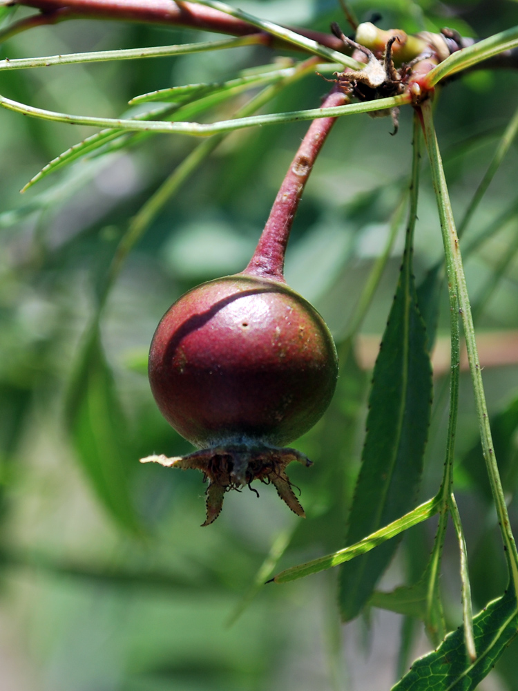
Input: What's the range from the camera to the unripe pear fruit @ (246,358) (millimetres)?
Output: ~110 millimeters
Input: Please compare the reddish stem @ (291,197) and the green stem @ (184,174) and say which is nearer to the camera.
Output: the reddish stem
Input: Between the surface at (186,387) and the surface at (164,586), how much farther out is the latter (millimetres)?
Output: ~103 millimeters
Input: Compare the depth of the surface at (305,409) and the surface at (130,525). Which is farther?
Output: the surface at (130,525)
